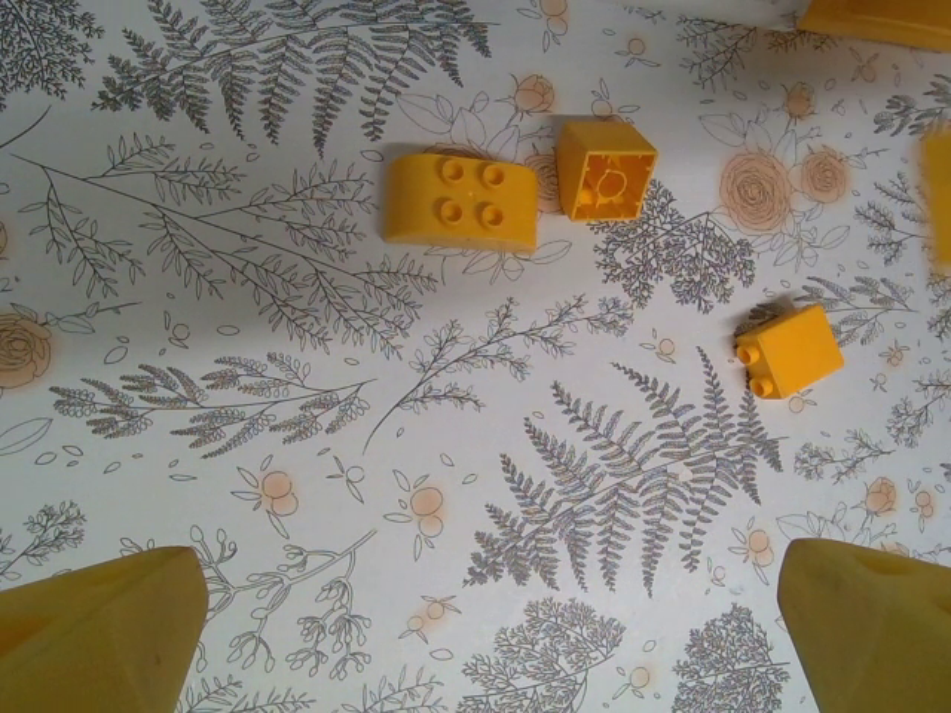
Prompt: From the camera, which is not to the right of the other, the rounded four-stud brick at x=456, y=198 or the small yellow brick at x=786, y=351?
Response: the rounded four-stud brick

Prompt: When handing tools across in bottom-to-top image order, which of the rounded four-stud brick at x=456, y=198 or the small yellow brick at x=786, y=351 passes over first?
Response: the small yellow brick

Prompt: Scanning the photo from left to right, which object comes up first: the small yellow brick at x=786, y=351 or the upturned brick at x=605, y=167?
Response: the upturned brick

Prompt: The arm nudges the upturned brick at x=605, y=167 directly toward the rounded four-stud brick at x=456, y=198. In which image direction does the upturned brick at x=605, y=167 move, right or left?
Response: left

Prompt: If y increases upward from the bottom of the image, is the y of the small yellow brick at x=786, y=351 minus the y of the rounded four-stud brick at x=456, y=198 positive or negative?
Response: negative

